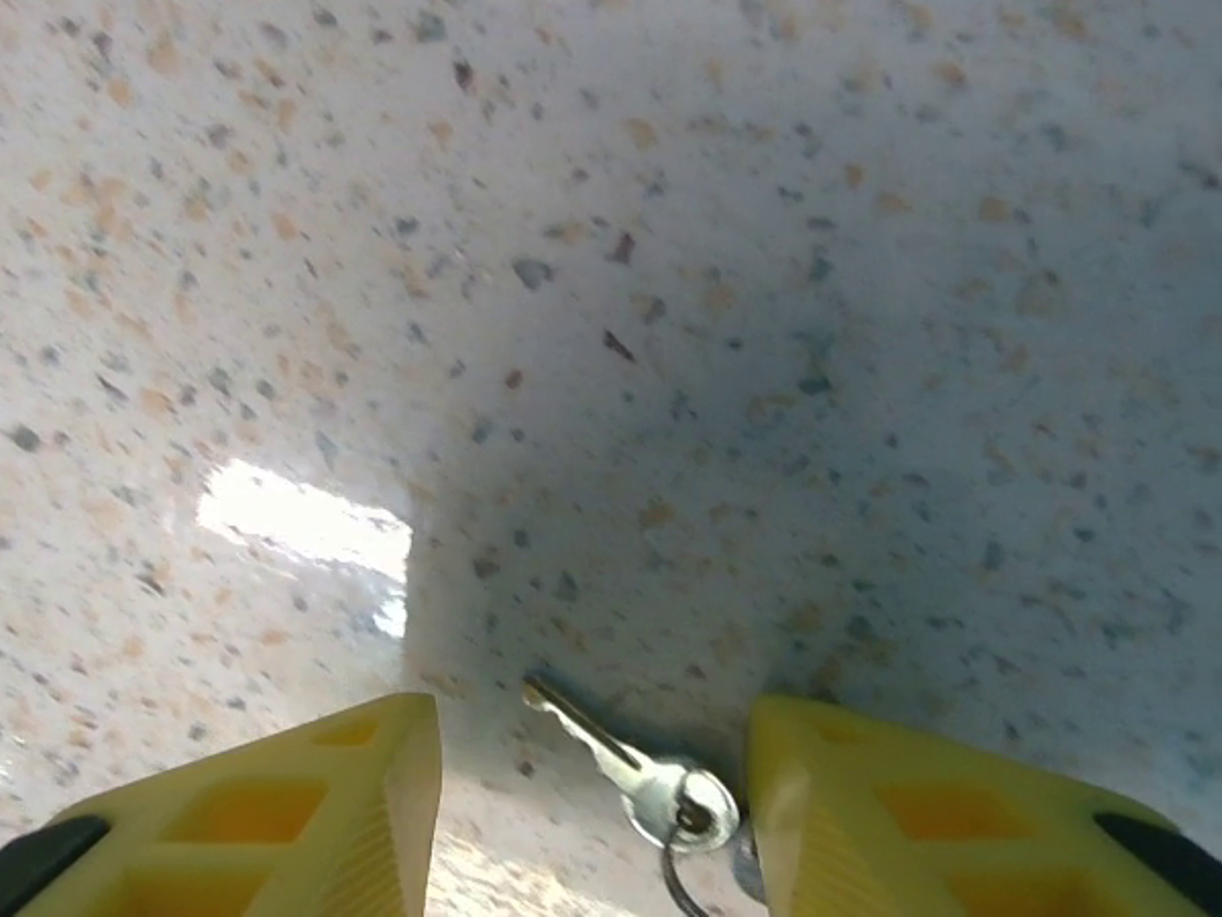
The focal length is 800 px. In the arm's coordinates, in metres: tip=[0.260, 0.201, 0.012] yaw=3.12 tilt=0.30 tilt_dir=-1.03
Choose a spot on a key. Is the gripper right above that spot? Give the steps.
Key: at (614, 752)
Going straight down, the gripper lands at: (598, 715)
Offset right in the picture ~ 0.002 m
Offset up in the picture ~ -0.005 m
Picture right, in the arm's axes = (cos(yaw), sin(yaw)) = (cos(3.12), sin(3.12)) = (-1.000, 0.022)
Picture up, in the arm's axes = (-sin(yaw), cos(yaw)) = (-0.022, -1.000)
Move = offset right * picture right + offset up * picture up = 0.002 * (-1.000, 0.022) + (-0.005) * (-0.022, -1.000) = (-0.002, 0.005) m
New position = tip + move = (0.260, 0.201) + (-0.002, 0.005) = (0.258, 0.206) m
Length of the move = sqrt((-0.002)**2 + 0.005**2) = 0.005 m
Lined up (within 0.02 m)? 0.005 < 0.02, so yes
